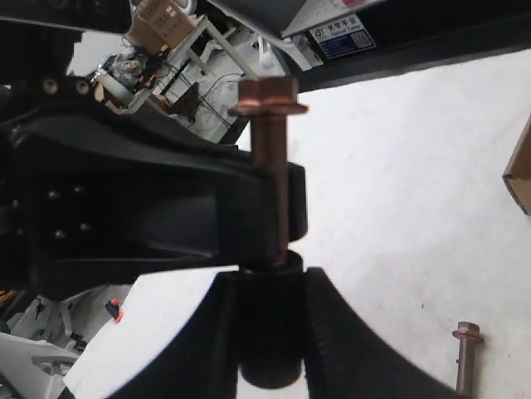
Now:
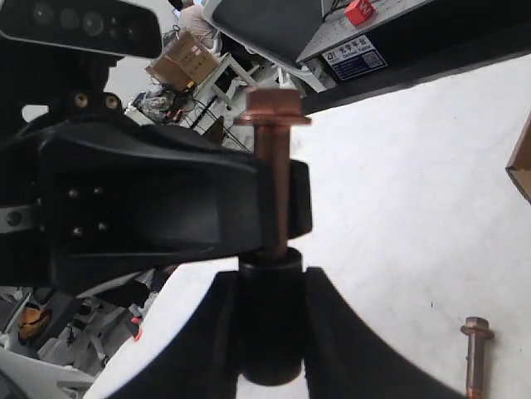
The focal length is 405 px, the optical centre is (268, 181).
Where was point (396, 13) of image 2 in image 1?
out of view
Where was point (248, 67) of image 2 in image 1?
[224, 30]
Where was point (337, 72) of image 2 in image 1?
[324, 50]
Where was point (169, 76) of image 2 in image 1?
[142, 38]
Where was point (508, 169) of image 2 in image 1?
[504, 177]
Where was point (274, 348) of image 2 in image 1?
moved
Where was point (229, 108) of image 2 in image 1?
[203, 73]
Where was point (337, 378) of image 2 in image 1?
on the gripper
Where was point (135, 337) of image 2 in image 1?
[116, 318]
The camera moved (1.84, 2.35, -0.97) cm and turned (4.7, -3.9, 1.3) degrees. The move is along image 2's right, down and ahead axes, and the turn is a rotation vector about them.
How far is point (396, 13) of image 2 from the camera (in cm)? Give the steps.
Same point in image 1: out of view, so can't triangulate
Depth: about 59.4 cm
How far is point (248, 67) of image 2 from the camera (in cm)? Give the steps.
Same point in image 1: (224, 30)
Lens distortion: small
With the camera's turn undone = (224, 30) rotated by (-4.7, 3.9, -1.3) degrees = (250, 68)
Shift in x = 250 - 248 = 2 px, too small to triangulate
Depth: about 349.8 cm
